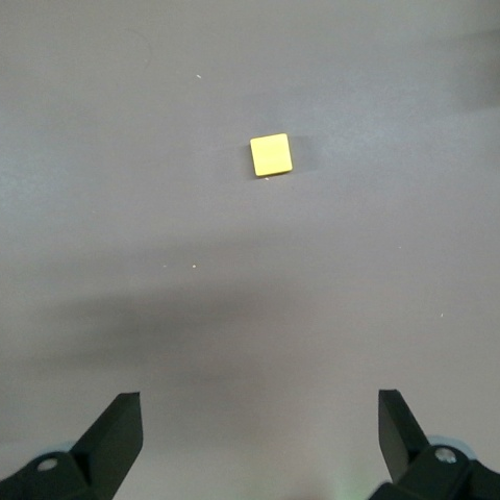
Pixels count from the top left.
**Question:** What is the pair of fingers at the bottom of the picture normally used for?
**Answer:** They are used for gripping and picking up objects.

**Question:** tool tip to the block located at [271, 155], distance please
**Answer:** Around 42.3 cm.

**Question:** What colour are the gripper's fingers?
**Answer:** Black

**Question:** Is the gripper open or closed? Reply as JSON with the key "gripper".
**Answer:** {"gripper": "open"}

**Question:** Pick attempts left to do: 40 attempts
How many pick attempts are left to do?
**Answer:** There are 40 pick attempts left to do.

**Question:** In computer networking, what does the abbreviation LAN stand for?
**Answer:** Local area network

